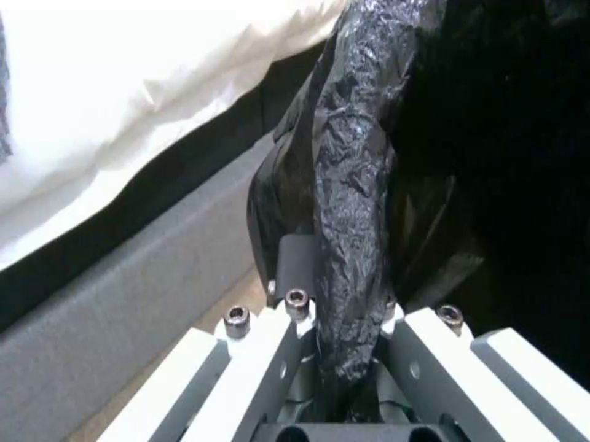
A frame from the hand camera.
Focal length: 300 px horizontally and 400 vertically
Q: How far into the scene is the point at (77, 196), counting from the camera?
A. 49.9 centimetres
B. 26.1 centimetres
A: B
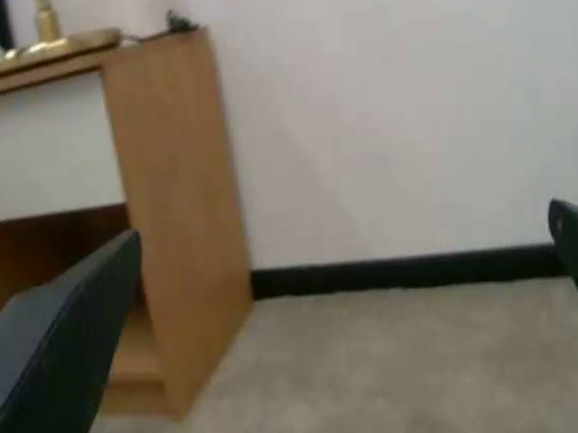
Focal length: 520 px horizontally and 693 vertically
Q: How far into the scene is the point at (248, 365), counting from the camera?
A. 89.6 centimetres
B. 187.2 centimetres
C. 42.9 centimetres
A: A
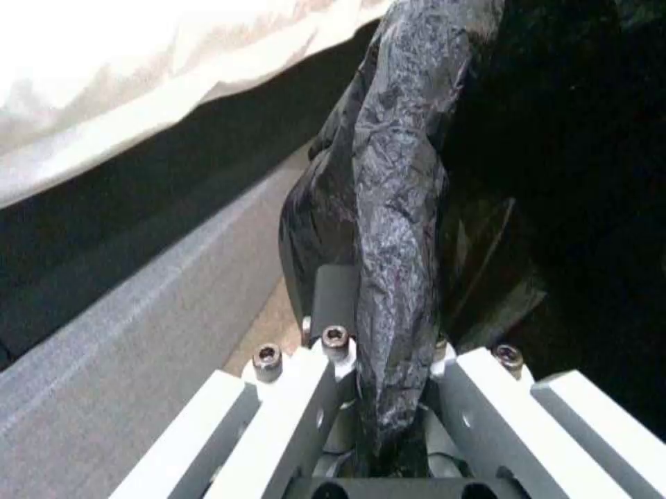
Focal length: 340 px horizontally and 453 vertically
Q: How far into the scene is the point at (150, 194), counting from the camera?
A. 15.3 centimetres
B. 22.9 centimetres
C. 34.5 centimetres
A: C
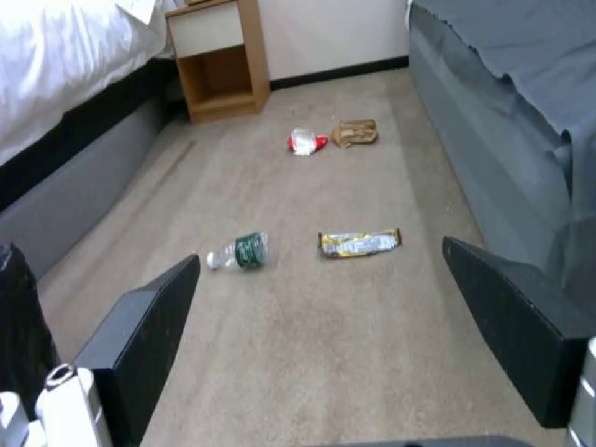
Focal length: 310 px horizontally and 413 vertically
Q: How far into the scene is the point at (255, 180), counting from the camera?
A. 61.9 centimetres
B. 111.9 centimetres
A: B
